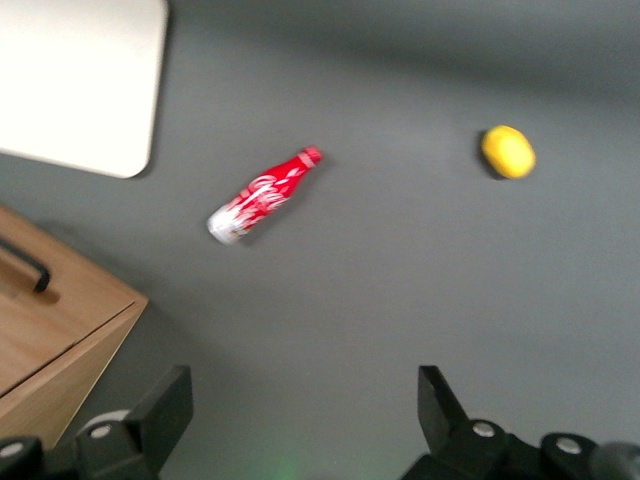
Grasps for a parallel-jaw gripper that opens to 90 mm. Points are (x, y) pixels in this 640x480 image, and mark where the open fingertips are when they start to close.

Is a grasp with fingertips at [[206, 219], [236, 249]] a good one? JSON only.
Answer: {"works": false, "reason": "off_balance"}

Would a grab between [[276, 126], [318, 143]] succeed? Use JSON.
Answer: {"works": false, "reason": "slips"}

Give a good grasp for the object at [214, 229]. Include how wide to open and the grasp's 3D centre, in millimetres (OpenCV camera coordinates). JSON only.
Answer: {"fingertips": [[251, 174], [283, 211]], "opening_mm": 72, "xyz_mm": [-85, -71, 578]}

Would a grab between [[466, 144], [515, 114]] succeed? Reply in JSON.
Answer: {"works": false, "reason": "slips"}

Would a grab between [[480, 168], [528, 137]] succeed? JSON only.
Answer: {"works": true}

